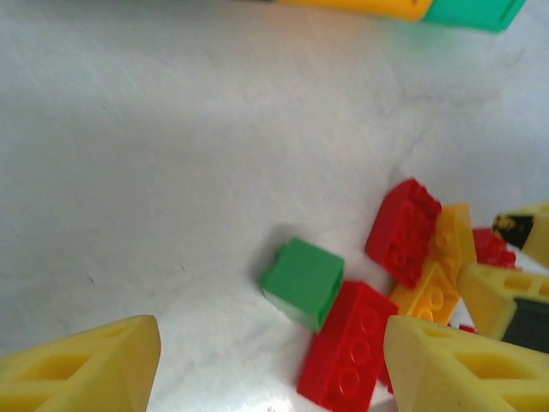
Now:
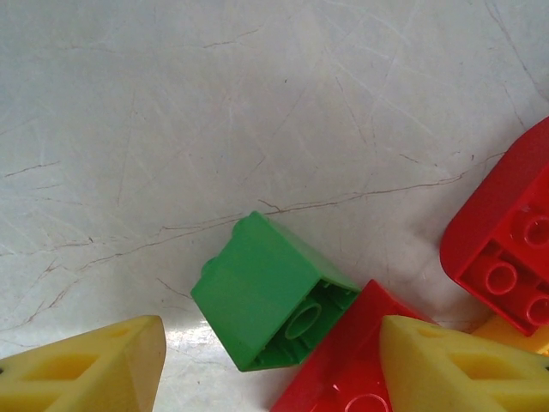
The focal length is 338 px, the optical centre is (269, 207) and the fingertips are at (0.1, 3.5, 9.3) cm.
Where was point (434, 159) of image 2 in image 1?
[354, 208]
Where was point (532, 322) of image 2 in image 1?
[414, 279]
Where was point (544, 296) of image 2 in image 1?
[415, 266]
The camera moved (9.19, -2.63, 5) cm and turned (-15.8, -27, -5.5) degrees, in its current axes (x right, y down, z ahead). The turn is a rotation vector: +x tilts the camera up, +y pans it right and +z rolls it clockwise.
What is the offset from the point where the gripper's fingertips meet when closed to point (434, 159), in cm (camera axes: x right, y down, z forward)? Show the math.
Match in image 1: (354, 208)
Lens distortion: small
Corrected for the turn = (354, 208) rotated by (15.8, 27, 5.5) degrees = (579, 117)
Parallax in x = 579 - 434 = 145 px
Pixels from centre = 579 - 269 = 310 px
Depth = (focal length * move right - pixels from centre * move ahead) / parallax = (338 * 9.19 - 310 * 5) / 145 = (3106.22 - 1550) / 145 = 1556.22 / 145 = 10.7 cm
Right of the camera = (x - centre x) * depth / focal length = (434 - 269) * 10.7 / 338 = 5.2 cm
Down from the camera = (y - centre y) * depth / focal length = (159 - 207) * 10.7 / 338 = -1.5 cm
Offset = (right, down, depth) - fingertips = (5.2, -1.5, 10.7) - (0.1, 3.5, 9.3) = (5.1, -5.0, 1.4) cm
Would the fingertips close on that exact spot? no
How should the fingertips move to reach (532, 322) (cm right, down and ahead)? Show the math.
Match in image 1: (414, 279)
Lens distortion: small
Corrected for the turn = (414, 279) rotated by (15.8, 27, 5.5) degrees = (656, 221)
Parallax in x = 656 - 532 = 124 px
Pixels from centre = 656 - 269 = 387 px
Depth = (focal length * move right - pixels from centre * move ahead) / parallax = (338 * 9.19 - 387 * 5) / 124 = (3106.22 - 1935) / 124 = 1171.22 / 124 = 9.4 cm
Right of the camera = (x - centre x) * depth / focal length = (532 - 269) * 9.4 / 338 = 7.3 cm
Down from the camera = (y - centre y) * depth / focal length = (322 - 207) * 9.4 / 338 = 3.2 cm
Offset = (right, down, depth) - fingertips = (7.3, 3.2, 9.4) - (0.1, 3.5, 9.3) = (7.2, -0.3, 0.1) cm
Would the fingertips close on that exact spot? no
